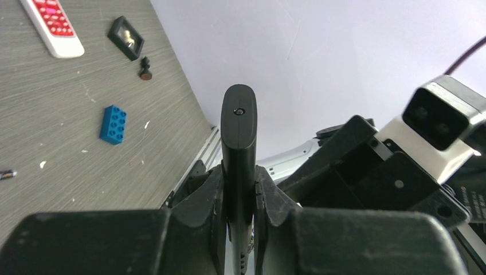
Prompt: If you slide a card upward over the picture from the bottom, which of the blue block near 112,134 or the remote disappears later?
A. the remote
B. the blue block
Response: A

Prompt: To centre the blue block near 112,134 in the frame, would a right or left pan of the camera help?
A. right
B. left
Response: B

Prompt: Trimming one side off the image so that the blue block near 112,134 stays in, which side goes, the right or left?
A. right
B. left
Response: A

